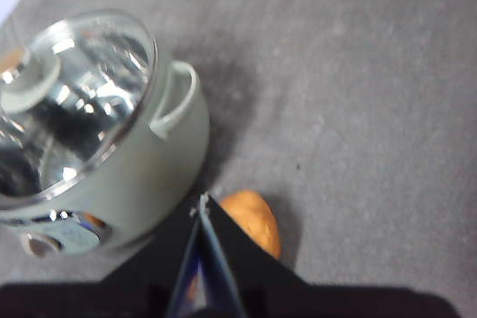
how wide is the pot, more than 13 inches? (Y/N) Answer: N.
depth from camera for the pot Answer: 19.5 inches.
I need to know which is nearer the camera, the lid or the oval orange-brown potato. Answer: The oval orange-brown potato.
